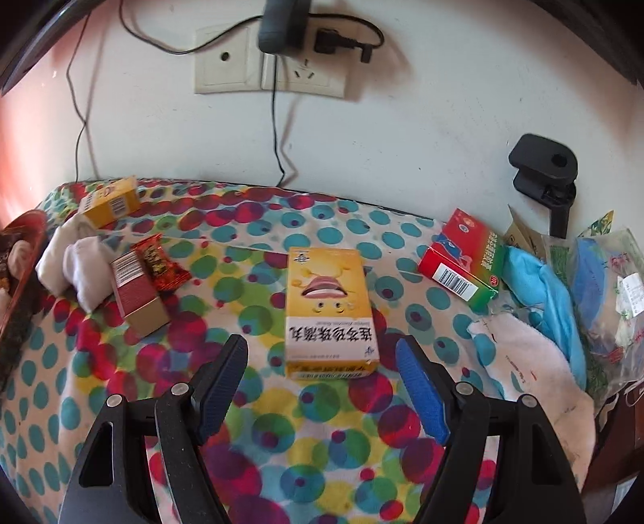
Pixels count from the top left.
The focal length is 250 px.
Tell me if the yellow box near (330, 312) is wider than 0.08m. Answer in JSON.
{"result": false}

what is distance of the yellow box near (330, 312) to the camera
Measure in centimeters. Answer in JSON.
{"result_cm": 14.1}

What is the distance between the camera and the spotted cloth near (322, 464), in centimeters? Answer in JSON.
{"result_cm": 10.8}

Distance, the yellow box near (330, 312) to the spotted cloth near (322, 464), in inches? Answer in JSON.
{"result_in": 3.5}

